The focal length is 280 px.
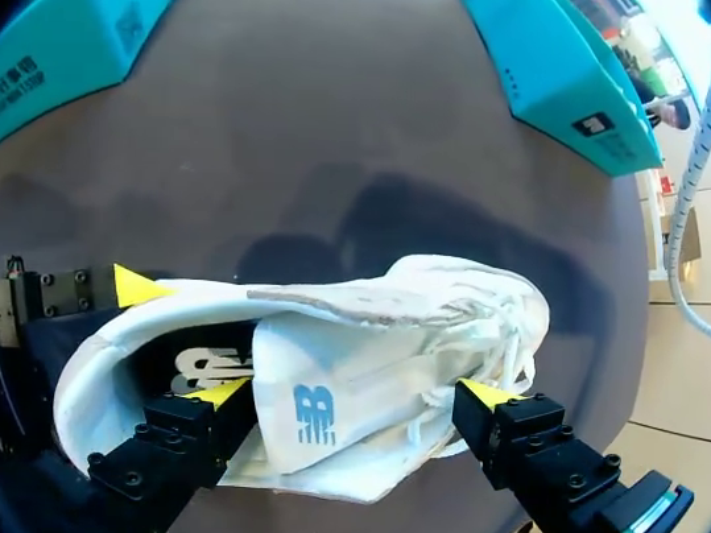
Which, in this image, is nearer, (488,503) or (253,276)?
(253,276)

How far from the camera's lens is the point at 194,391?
0.113 m

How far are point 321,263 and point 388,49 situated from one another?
225 mm

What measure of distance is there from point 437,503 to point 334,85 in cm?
40.9

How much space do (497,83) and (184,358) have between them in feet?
1.338

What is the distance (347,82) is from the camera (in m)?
0.198

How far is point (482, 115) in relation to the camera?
9.52 inches

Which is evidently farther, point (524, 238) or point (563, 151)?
point (563, 151)

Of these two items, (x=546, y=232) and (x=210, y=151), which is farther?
(x=546, y=232)

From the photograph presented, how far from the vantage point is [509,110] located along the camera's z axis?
259mm

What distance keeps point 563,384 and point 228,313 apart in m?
0.392

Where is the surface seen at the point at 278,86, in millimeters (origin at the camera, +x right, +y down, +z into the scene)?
(-60, -144, 181)

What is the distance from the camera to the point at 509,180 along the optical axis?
245 millimetres

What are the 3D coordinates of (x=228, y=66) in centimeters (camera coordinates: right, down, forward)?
(-10.4, -16.8, 16.9)

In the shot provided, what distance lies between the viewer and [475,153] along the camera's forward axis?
0.233 meters

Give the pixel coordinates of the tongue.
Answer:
[310, 412]

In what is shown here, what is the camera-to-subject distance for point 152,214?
0.492ft

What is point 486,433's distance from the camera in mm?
74
